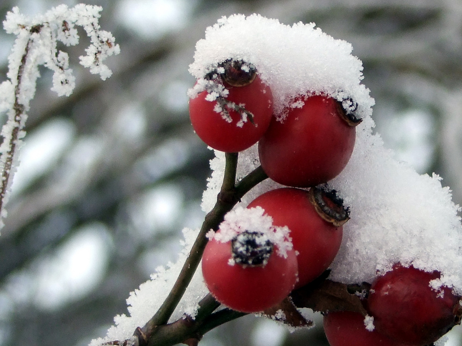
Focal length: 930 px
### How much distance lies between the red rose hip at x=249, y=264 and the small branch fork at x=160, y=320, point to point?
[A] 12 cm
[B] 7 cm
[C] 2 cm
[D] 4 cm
[C] 2 cm

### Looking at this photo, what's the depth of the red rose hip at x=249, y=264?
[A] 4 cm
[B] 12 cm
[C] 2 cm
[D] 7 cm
[B] 12 cm

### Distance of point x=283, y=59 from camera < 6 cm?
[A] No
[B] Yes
[A] No

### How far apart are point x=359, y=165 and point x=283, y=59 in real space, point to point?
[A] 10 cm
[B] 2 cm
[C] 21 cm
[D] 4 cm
[B] 2 cm

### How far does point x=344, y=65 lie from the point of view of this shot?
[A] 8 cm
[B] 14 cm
[B] 14 cm

